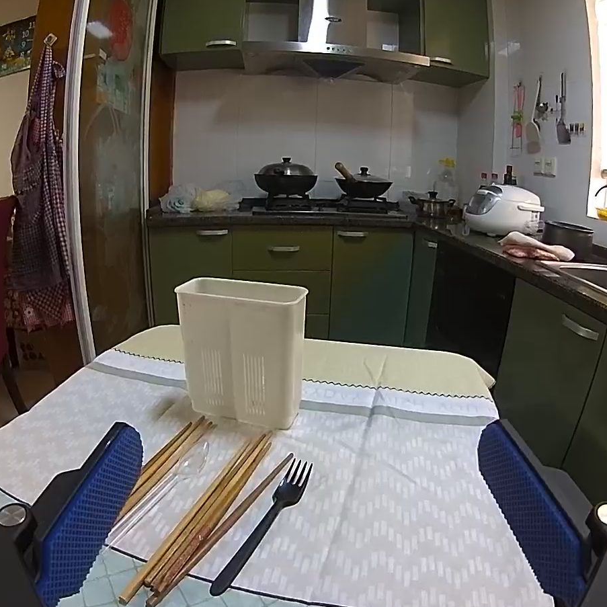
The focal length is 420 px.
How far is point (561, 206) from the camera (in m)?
1.540
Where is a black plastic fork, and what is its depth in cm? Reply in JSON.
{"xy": [288, 493], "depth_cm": 37.1}
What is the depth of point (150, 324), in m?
2.006
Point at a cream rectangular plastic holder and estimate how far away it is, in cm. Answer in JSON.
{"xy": [243, 333], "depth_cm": 43.9}
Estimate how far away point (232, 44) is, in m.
1.696
